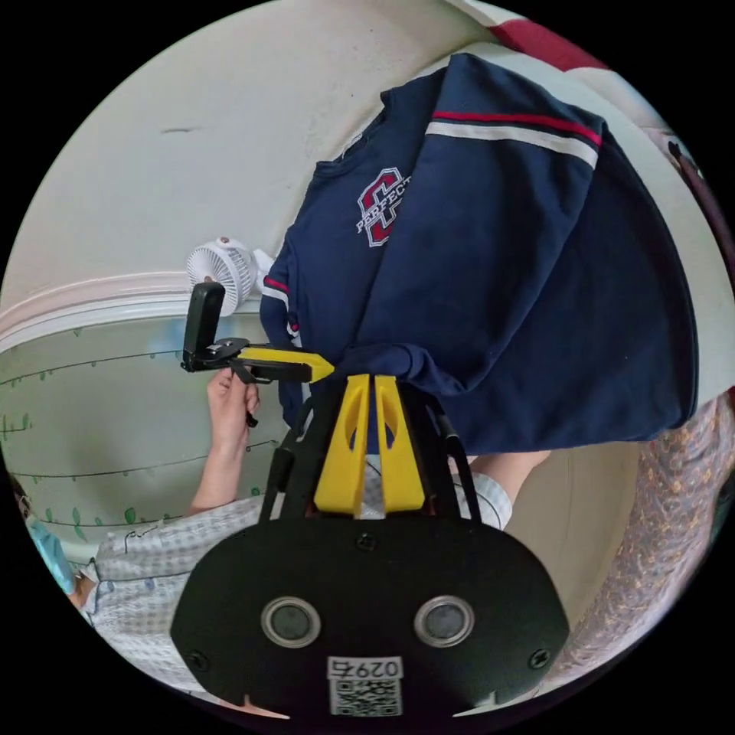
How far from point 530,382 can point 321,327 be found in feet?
0.985

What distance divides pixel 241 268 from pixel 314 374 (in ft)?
1.045

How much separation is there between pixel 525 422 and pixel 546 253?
0.428ft

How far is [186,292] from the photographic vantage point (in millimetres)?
440

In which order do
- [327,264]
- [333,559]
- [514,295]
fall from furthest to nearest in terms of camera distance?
1. [327,264]
2. [514,295]
3. [333,559]

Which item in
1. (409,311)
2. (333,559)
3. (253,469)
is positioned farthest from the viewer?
(253,469)

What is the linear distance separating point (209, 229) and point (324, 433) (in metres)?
0.556

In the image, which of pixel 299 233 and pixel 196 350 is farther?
pixel 299 233

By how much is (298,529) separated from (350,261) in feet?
0.994

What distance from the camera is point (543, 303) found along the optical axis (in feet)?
0.401

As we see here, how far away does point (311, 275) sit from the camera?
351mm

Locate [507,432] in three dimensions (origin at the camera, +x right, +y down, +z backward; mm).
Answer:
(116, 50, -155)

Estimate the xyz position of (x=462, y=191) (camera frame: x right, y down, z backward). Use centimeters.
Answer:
(8.5, -16.7, -14.4)

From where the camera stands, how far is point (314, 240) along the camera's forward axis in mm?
334

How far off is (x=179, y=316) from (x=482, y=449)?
0.738m

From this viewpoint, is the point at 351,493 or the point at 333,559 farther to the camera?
the point at 351,493

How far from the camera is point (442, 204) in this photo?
160 mm

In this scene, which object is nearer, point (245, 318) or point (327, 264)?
point (327, 264)

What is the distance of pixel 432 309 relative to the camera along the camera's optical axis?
189 millimetres

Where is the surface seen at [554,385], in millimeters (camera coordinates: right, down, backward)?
(140, 9, -125)

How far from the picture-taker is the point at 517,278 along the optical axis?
5.19 inches

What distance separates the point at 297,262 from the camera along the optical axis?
1.239 feet

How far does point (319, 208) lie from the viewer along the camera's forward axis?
31.2 cm
